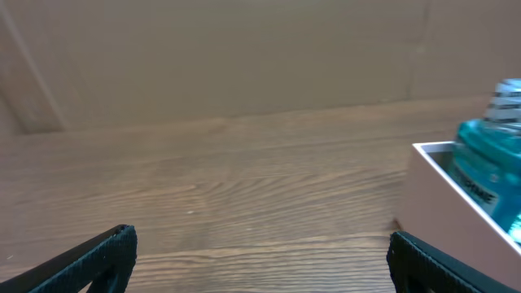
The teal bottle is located 21.1 cm from the end effector's fingertips.
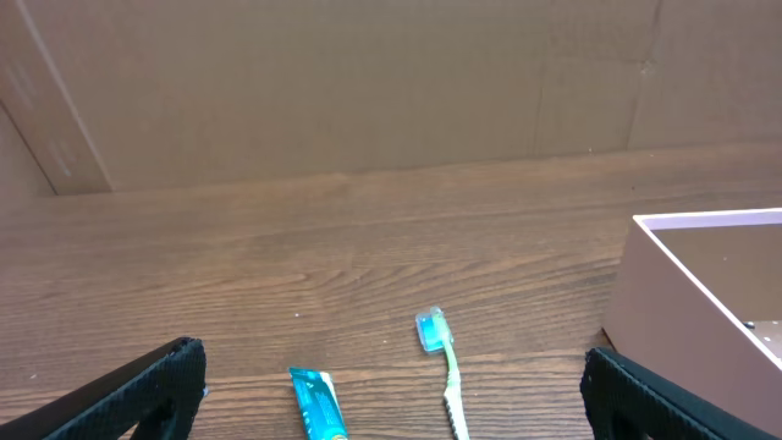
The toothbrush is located 21.8 cm from the end effector's fingertips.
